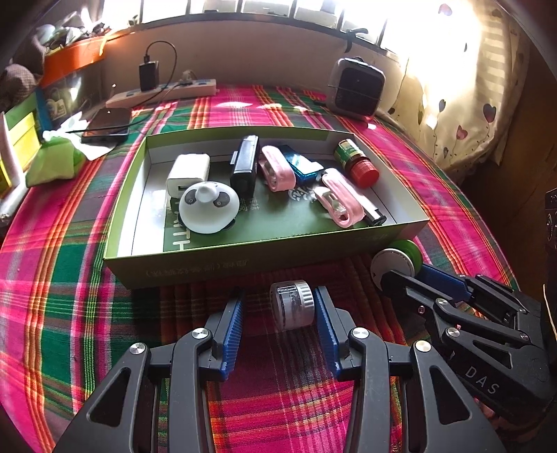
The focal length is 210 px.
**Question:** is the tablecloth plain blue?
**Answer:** no, it's multicoloured plaid, mostly pink

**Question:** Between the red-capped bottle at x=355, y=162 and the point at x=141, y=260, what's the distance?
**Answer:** Approximately 21.0 centimeters.

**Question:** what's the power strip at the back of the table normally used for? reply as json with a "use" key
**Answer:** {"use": "plugging several electrical devices into one outlet"}

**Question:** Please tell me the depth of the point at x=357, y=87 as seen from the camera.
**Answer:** Approximately 34.3 centimeters.

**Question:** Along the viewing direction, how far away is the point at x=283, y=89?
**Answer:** Approximately 46.8 centimeters.

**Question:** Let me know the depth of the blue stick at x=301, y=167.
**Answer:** Approximately 19.6 centimeters.

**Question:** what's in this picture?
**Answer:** Black robot grippers around a small clear and silver cylindrical item on a bright plaid cloth, with an open box of small objects behind it and a curtained window in the background.

